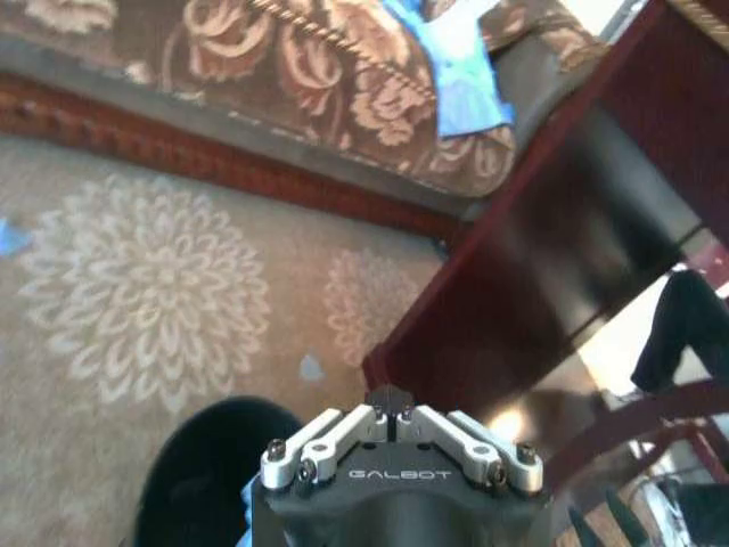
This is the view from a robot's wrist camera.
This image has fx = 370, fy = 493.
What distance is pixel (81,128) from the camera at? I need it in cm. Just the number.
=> 67.3
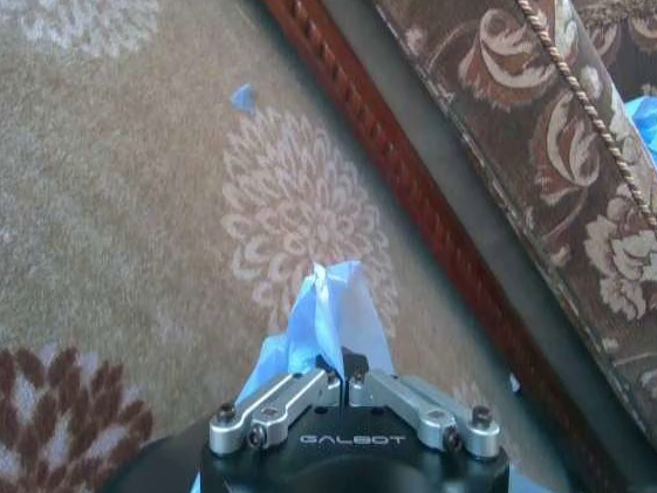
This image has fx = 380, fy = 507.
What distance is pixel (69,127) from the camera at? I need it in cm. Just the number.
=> 46.4
